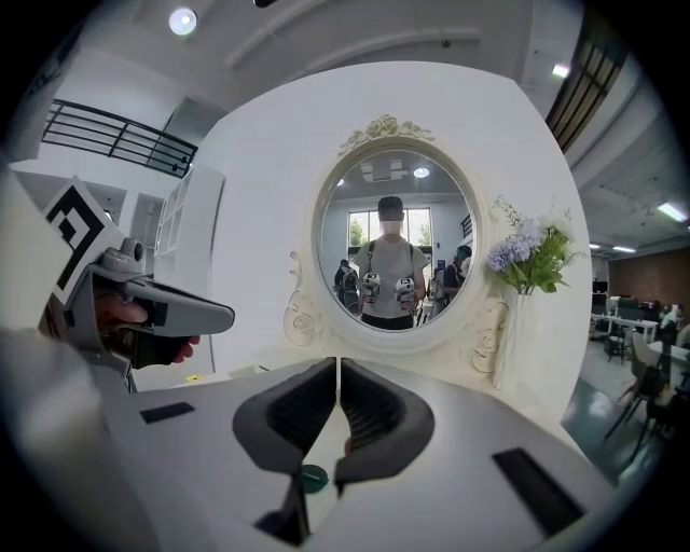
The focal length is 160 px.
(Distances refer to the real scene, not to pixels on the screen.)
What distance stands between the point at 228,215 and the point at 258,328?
772 millimetres

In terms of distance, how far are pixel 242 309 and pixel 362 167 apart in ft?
2.780

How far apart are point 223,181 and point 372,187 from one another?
48.69 inches

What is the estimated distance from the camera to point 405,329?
0.399 m

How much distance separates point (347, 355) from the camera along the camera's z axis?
1.424ft

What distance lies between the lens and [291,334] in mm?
502

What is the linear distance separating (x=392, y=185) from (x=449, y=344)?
0.455m

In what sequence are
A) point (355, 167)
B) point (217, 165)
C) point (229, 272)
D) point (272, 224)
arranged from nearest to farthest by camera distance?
point (355, 167) < point (272, 224) < point (229, 272) < point (217, 165)

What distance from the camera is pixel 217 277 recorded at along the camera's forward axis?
918 millimetres

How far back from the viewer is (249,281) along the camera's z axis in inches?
29.44

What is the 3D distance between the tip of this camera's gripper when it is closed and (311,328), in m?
0.391

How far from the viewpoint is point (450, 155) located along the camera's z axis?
0.326m

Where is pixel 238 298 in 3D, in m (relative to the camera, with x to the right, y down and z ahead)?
(-0.550, 0.099, 0.790)

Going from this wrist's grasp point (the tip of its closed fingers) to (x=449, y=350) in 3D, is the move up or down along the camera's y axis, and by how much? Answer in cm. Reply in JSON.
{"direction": "down", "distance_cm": 11.8}

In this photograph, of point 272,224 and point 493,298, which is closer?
point 493,298

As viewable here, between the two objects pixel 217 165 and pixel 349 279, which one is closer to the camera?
pixel 349 279

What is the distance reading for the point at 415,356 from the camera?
36.4cm

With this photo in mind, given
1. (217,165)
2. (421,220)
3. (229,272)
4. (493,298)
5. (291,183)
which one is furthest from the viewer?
(217,165)

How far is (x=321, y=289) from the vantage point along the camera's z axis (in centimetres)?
46.0

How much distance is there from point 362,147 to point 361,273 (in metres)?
0.403

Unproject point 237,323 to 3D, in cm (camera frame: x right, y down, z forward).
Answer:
(-56.8, 24.3, 79.2)

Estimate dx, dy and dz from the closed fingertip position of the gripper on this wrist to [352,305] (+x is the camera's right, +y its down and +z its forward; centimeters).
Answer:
(3.8, 2.2, 35.5)

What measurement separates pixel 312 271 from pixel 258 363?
30.9cm

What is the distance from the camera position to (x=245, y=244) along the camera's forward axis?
0.783 meters

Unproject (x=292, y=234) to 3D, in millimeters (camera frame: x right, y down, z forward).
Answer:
(-182, -170, 586)

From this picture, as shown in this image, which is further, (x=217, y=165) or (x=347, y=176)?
(x=217, y=165)

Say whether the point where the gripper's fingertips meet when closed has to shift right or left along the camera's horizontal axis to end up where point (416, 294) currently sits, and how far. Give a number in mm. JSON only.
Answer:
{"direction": "right", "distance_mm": 202}
